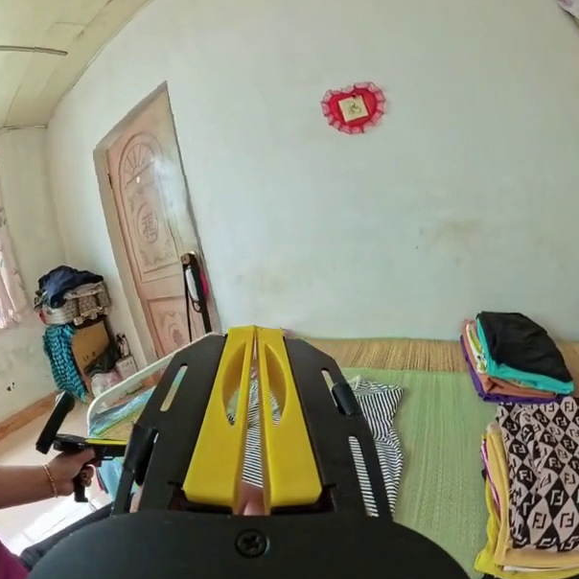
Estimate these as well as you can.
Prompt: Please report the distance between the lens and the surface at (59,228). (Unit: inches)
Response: 101.0 in

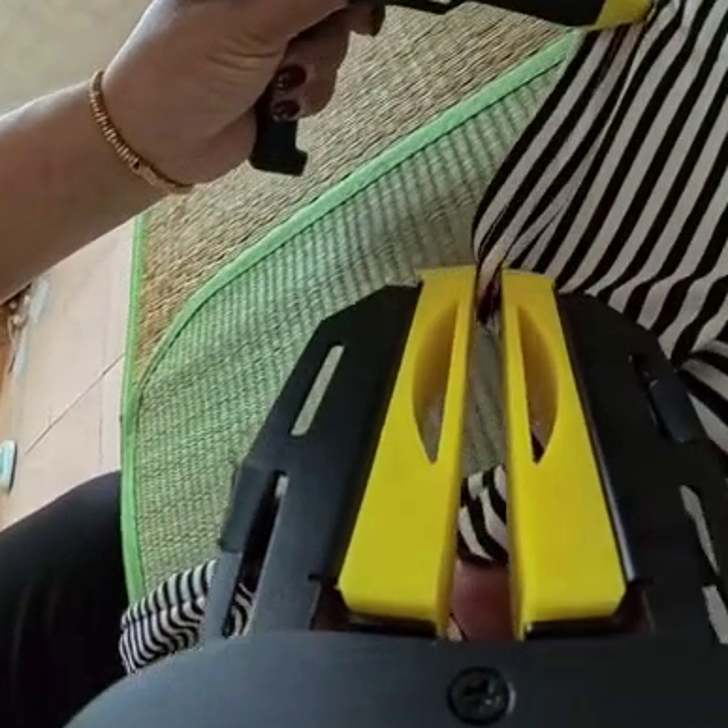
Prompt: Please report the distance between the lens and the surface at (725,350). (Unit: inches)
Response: 5.3 in

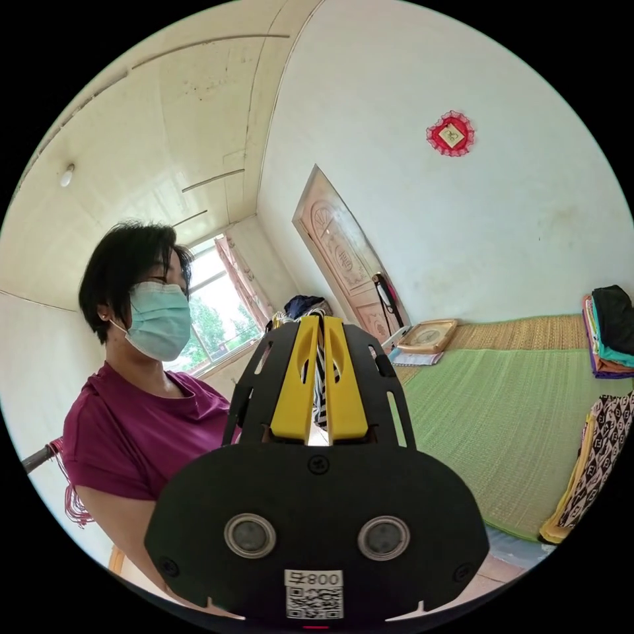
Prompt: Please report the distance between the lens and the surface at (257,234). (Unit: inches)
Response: 136.1 in

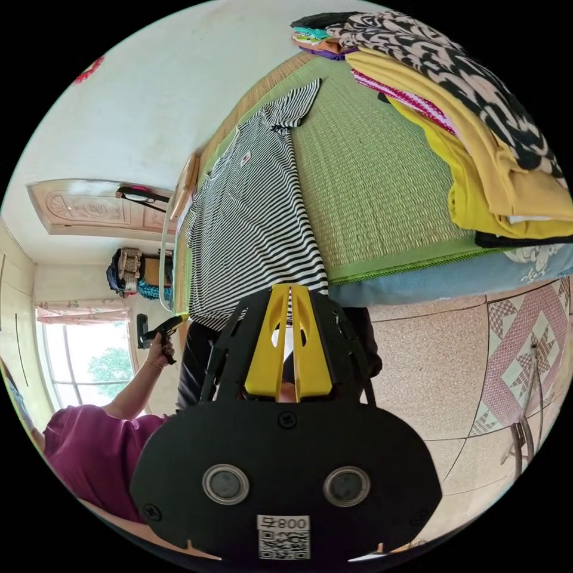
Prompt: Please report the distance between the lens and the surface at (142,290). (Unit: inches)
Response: 85.0 in

